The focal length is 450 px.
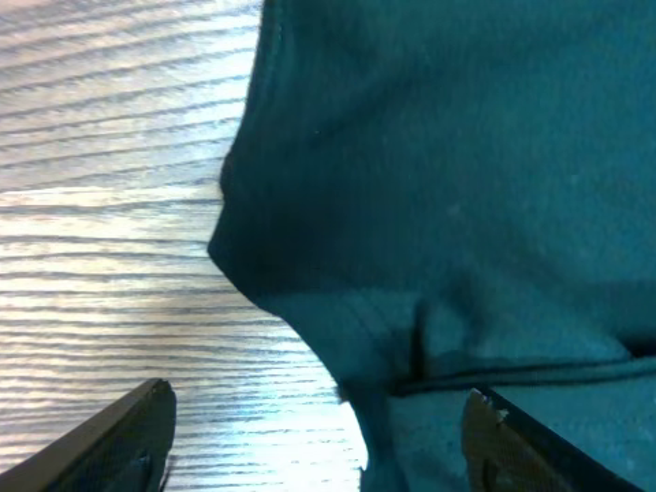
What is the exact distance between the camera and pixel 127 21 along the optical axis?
14.2 cm

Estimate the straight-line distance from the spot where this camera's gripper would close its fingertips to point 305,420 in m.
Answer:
0.07

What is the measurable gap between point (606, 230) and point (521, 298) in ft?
0.13

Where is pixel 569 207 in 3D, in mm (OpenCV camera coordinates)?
(83, -13, 154)

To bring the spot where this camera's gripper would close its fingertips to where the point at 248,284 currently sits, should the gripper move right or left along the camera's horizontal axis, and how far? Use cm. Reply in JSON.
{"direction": "left", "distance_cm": 2.5}

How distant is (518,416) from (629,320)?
108 mm

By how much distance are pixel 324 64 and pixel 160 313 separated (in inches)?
3.91

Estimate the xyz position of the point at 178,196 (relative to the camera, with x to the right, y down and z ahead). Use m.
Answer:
(-0.050, -0.017, 0.147)

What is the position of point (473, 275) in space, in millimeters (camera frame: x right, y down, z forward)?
(50, 10, 153)

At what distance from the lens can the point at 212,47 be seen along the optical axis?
5.65 inches

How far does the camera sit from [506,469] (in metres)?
0.08

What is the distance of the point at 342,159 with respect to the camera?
0.15m

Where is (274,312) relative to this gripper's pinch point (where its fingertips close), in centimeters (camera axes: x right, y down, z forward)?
(-1.6, -1.2, 5.6)

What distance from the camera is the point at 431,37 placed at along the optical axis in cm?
14.7

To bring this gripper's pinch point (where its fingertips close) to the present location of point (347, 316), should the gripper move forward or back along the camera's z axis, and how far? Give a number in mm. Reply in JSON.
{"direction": "forward", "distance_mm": 57}

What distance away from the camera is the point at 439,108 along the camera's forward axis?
0.15 meters

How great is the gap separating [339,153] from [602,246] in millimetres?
97

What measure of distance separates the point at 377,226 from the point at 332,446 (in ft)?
0.26

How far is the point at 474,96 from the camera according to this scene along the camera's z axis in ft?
0.49

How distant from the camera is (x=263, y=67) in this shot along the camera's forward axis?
0.14 meters

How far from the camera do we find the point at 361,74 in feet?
0.48

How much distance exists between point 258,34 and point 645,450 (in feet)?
0.65
